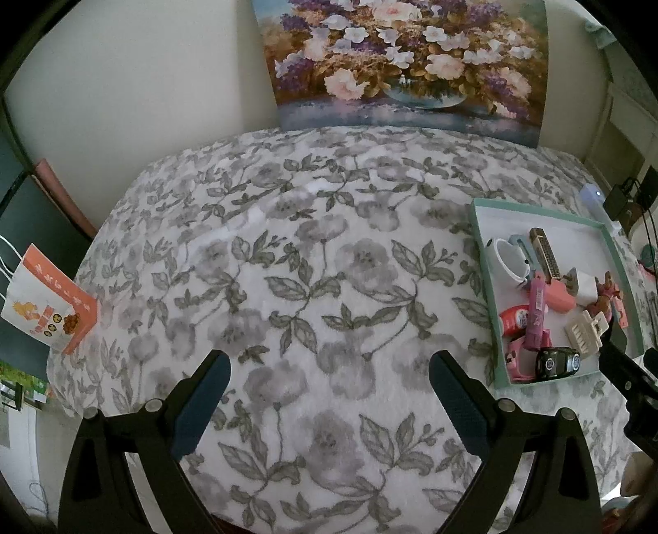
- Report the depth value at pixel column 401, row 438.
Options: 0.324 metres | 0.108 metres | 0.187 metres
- 0.187 metres
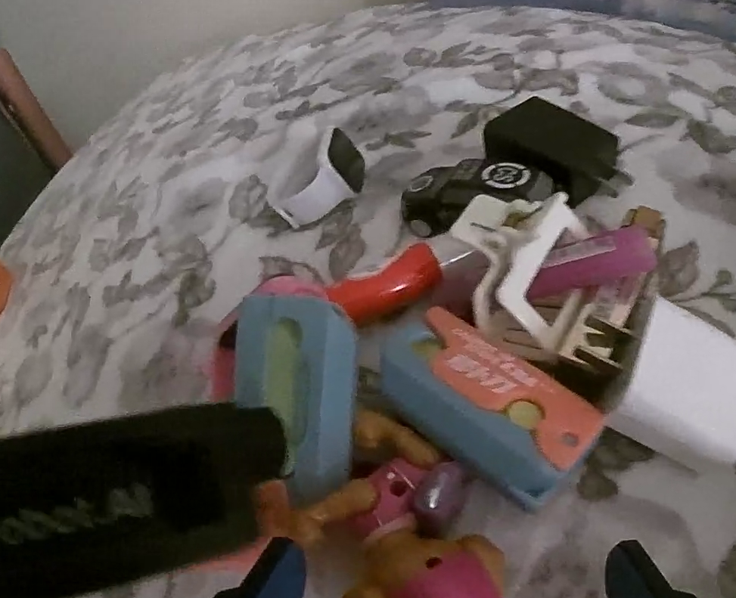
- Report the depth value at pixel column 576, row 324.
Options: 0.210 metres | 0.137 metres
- 0.137 metres
